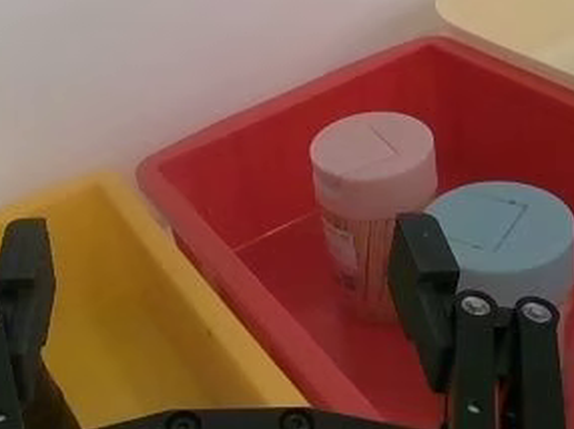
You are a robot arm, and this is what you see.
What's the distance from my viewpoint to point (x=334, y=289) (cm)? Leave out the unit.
39.2
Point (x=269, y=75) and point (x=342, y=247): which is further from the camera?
point (x=269, y=75)
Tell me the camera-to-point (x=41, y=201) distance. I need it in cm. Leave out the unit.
38.6
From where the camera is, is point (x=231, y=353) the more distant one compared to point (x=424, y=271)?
Yes
